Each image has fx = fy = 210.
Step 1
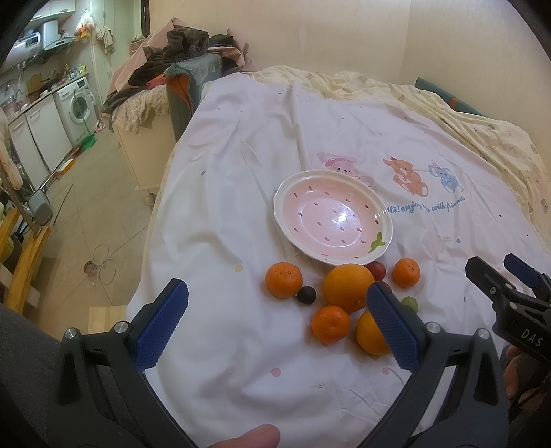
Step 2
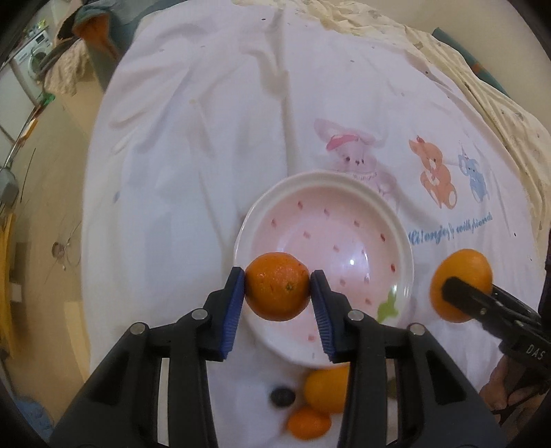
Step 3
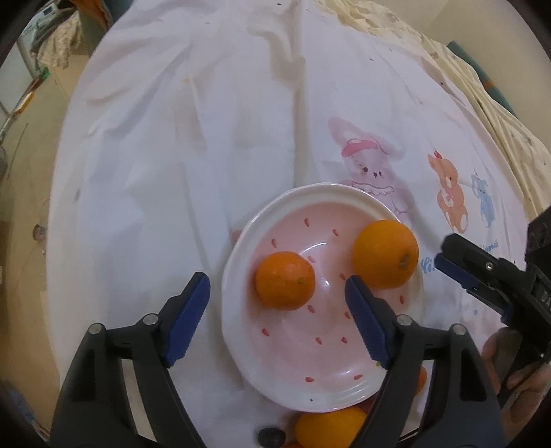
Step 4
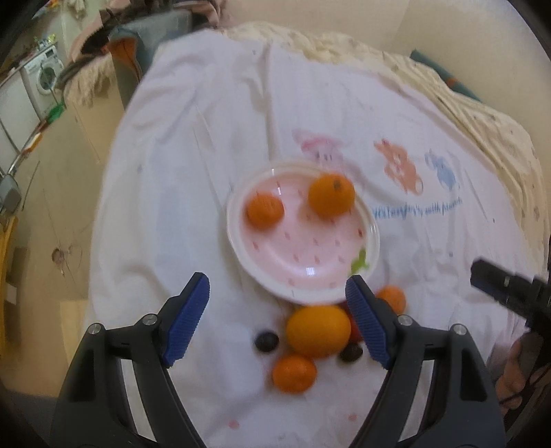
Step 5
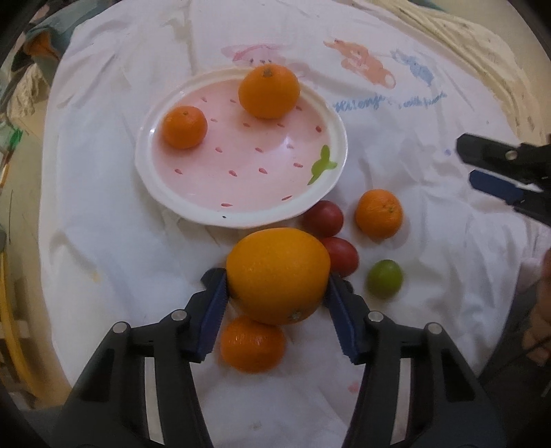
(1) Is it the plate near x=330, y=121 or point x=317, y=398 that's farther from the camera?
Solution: plate near x=330, y=121
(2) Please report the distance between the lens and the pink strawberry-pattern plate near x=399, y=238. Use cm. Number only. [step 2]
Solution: 22.3
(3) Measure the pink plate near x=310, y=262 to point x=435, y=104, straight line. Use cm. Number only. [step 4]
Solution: 93.6
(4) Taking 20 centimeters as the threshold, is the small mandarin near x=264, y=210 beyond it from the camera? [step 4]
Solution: yes
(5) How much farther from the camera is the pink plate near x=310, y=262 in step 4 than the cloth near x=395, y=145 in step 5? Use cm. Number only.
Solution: 5.1
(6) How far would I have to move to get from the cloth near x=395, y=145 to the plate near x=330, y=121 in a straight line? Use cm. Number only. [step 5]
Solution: 8.2
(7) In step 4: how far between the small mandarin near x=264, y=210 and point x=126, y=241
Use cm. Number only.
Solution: 16.3
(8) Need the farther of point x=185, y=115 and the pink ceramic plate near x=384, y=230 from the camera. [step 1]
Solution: point x=185, y=115
